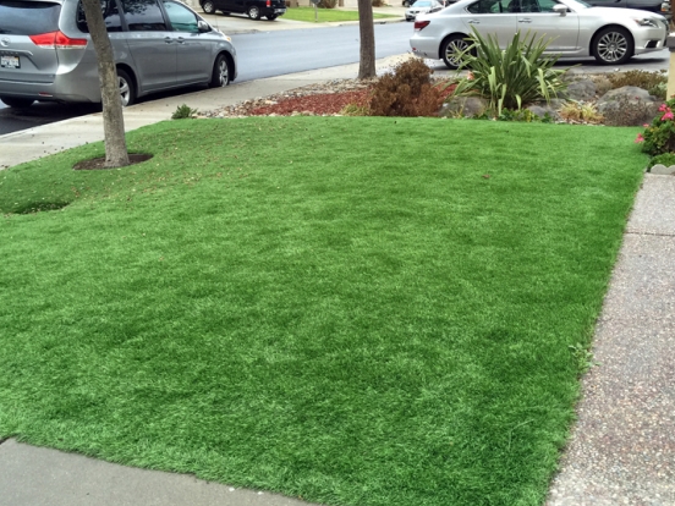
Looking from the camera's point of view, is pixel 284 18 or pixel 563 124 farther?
pixel 284 18

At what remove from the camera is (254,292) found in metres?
4.54

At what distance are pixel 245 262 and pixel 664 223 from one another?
3042 mm

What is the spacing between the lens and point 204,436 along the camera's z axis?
127 inches

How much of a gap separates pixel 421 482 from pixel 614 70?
44.2 feet

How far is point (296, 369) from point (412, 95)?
790 cm

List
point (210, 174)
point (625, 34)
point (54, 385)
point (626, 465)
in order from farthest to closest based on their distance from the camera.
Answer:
point (625, 34)
point (210, 174)
point (54, 385)
point (626, 465)

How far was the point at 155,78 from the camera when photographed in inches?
525

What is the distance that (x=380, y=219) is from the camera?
227 inches

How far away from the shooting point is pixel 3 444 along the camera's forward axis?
3347 mm

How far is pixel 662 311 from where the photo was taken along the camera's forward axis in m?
4.17

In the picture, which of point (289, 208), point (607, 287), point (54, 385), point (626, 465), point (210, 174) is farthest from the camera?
point (210, 174)

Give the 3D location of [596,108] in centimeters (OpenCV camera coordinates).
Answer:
(361, -202, 1070)

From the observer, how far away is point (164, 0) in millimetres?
13536

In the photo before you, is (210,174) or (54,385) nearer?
(54,385)

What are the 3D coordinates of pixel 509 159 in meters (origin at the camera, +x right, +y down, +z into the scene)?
(1.66, -0.90, 7.45)

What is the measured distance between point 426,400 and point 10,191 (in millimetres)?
5707

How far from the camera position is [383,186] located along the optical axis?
6.67 metres

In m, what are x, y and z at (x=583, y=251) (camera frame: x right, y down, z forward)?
(1.59, -0.01, 4.98)

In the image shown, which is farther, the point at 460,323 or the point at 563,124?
the point at 563,124

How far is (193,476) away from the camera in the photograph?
3032mm

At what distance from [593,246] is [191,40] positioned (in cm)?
1052

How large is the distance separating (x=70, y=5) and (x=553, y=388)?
1062 centimetres
